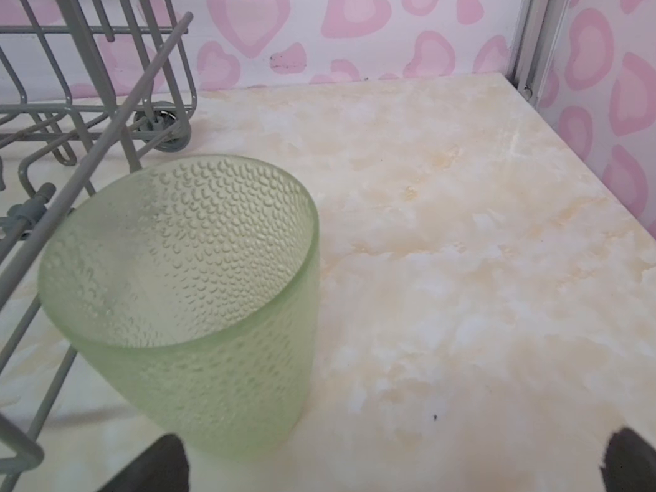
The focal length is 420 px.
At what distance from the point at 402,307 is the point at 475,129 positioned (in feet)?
0.640

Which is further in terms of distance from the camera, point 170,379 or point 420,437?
point 420,437

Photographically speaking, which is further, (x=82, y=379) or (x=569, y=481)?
(x=82, y=379)

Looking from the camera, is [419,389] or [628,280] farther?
[628,280]

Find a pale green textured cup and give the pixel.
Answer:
(186, 296)

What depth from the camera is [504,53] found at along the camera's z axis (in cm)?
44.4

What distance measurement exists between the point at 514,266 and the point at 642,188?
189 mm

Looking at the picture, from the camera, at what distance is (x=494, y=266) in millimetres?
244

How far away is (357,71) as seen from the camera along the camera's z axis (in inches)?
17.52

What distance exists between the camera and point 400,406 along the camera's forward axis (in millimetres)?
194

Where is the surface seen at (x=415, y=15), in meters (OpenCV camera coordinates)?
(0.092, -0.223, 0.410)

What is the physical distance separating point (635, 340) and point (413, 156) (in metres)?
0.192

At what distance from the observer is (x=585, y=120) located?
0.384 metres

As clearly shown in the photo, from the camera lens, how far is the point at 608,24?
0.335 metres

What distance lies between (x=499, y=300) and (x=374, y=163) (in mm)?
142

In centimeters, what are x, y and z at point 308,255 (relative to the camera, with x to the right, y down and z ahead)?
(-0.5, 0.2, 12.3)

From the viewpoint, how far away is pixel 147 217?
15.7cm

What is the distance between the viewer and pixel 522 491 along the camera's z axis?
6.55 inches
